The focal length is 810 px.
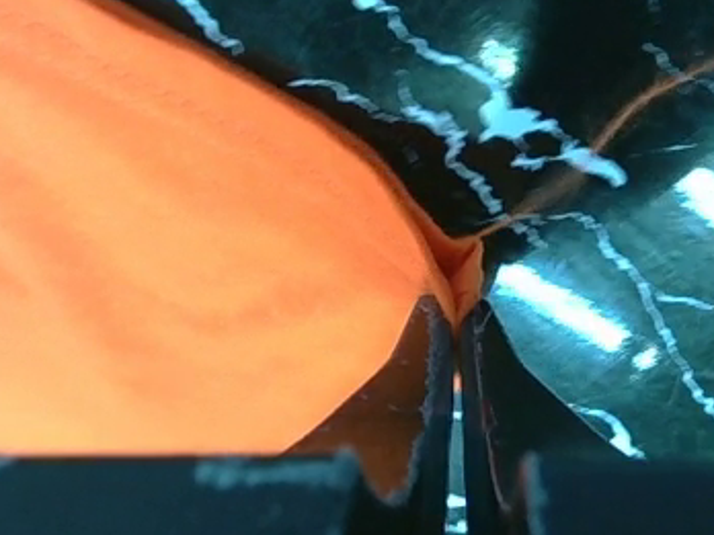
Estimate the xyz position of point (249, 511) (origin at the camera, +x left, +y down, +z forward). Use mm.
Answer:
(4, 10, 34)

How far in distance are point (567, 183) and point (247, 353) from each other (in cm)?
9.4

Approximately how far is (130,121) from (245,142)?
0.02 m

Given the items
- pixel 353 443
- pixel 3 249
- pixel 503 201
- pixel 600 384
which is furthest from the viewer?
pixel 3 249

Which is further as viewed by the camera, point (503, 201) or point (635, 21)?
point (503, 201)

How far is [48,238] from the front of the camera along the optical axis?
193mm

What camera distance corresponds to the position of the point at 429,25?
124 mm

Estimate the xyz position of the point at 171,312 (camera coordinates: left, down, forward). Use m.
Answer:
(0.043, 0.010, 0.196)

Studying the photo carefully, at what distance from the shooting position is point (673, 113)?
119 millimetres

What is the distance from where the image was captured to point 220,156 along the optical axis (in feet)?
0.51

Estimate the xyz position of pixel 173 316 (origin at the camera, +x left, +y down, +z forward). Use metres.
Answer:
(0.042, 0.011, 0.196)

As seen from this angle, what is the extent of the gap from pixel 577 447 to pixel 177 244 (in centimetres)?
11.7

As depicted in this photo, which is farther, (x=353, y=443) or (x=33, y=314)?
(x=33, y=314)

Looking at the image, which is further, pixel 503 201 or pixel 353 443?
pixel 503 201

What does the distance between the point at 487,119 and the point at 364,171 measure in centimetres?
2.5

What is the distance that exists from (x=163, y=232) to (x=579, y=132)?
9.3 centimetres

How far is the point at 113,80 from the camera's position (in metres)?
0.15

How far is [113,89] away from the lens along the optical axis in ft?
0.51

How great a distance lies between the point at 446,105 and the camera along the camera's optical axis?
133mm

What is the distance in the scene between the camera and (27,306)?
0.21 m

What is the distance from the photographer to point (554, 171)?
13.4 centimetres

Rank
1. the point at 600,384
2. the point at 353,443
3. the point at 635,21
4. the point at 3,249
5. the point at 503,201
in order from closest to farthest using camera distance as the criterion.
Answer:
1. the point at 353,443
2. the point at 635,21
3. the point at 503,201
4. the point at 600,384
5. the point at 3,249

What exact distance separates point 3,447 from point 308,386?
135mm
